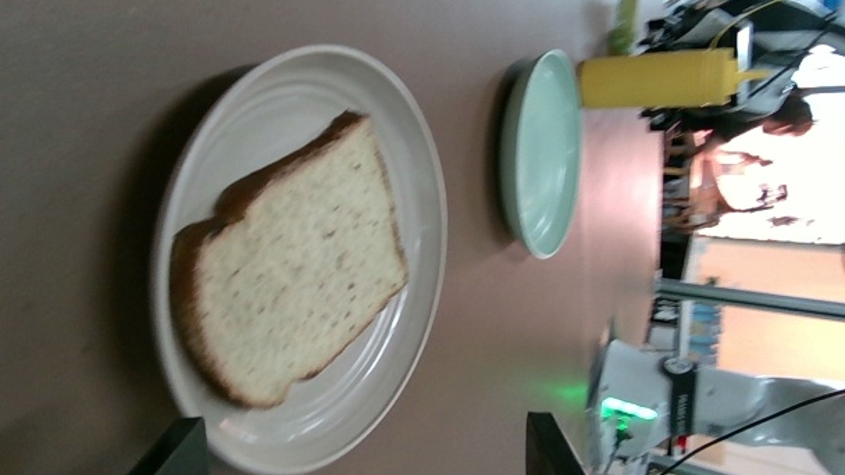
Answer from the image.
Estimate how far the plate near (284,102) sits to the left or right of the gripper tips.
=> 4.3cm to the left.
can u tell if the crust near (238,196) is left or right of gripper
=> Left.
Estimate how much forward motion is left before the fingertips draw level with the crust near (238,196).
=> 6.0cm.
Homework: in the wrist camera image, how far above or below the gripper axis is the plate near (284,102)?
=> 10.8cm up.
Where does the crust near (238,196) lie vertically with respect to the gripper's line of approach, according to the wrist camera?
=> 6.8cm up.
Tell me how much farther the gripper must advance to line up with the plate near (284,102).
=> 8.1cm.
